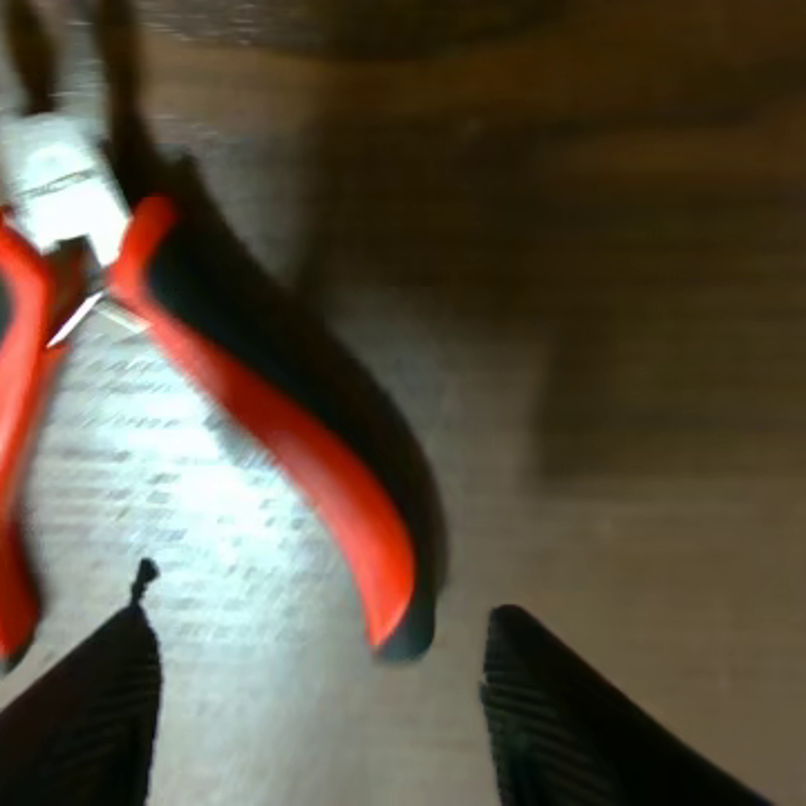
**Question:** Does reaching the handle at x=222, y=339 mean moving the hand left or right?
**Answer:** Left

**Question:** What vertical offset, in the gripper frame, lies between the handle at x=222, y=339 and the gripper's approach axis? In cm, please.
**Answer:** Up 3.9 centimeters

